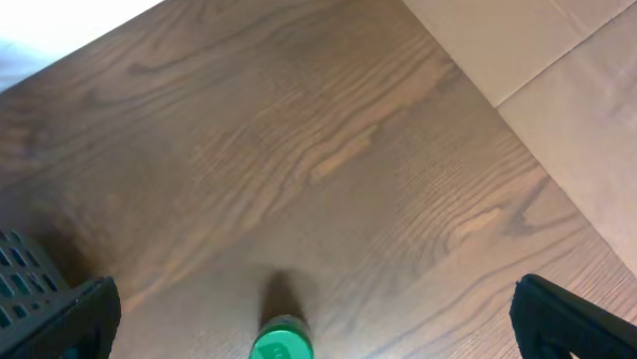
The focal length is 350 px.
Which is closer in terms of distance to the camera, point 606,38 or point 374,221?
point 606,38

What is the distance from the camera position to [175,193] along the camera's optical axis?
46.1 centimetres

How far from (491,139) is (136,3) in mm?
542

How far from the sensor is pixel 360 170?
1.557 feet

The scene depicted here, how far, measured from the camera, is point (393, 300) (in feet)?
1.46

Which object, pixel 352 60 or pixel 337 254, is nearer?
pixel 337 254

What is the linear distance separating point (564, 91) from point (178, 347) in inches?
21.50

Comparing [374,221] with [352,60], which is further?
[352,60]

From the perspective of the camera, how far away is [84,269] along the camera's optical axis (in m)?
0.44

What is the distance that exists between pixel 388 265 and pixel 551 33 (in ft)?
1.05

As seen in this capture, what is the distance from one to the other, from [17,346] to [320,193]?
1.343 ft

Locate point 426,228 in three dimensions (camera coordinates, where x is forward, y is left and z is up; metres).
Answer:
(0.463, -0.145, -0.066)

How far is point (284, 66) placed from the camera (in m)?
0.50

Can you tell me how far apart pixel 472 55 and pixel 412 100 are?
99 millimetres

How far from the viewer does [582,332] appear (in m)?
0.07

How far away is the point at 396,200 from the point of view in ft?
1.54

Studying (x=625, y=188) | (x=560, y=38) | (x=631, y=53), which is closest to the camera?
(x=631, y=53)

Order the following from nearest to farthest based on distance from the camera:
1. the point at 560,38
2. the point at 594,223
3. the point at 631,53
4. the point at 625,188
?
the point at 631,53 < the point at 560,38 < the point at 625,188 < the point at 594,223

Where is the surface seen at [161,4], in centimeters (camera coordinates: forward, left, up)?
(51.2, 23.3, 25.8)

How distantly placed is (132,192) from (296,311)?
26.5cm

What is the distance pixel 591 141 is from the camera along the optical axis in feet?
1.29

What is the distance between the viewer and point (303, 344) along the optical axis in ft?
1.15

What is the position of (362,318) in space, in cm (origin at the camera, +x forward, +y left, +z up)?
(43.8, -5.6, -17.6)
